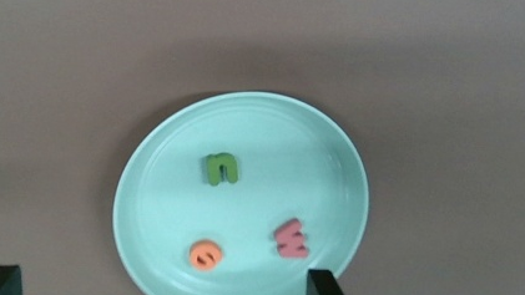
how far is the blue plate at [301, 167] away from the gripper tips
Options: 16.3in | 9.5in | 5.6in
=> 9.5in
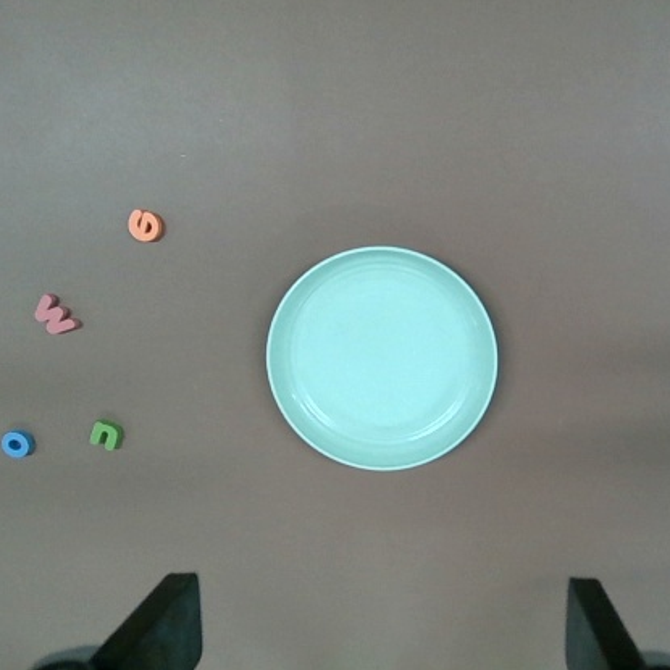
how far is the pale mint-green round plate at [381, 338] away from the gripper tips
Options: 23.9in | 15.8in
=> 15.8in
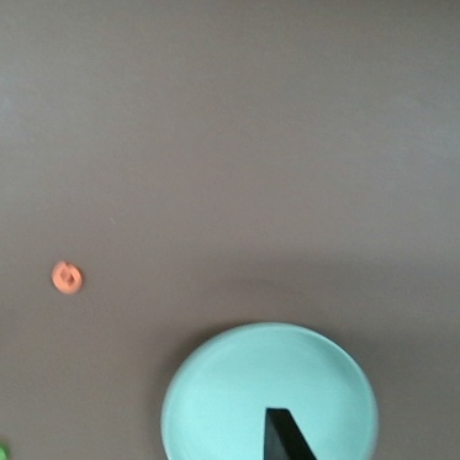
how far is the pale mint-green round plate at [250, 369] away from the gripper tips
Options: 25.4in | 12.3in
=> 12.3in
